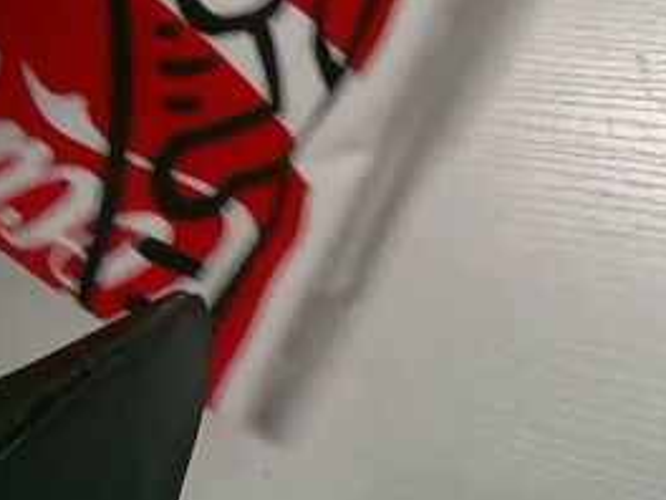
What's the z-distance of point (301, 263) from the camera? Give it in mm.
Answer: 312 mm
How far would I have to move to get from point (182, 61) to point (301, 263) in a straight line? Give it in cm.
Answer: 7.6 cm
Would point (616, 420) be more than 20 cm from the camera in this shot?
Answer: yes
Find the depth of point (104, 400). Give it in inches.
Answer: 4.7 in
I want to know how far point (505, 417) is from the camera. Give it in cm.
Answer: 28.4 cm
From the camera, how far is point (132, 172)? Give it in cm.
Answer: 32.9 cm
